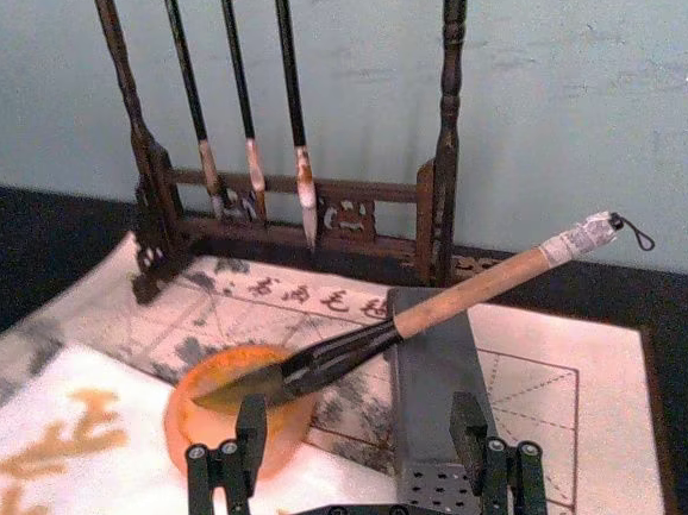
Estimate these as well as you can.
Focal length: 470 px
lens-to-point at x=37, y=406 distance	31.7 centimeters
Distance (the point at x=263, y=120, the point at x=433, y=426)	37.0 centimeters
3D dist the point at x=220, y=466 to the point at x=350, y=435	15.5 centimeters
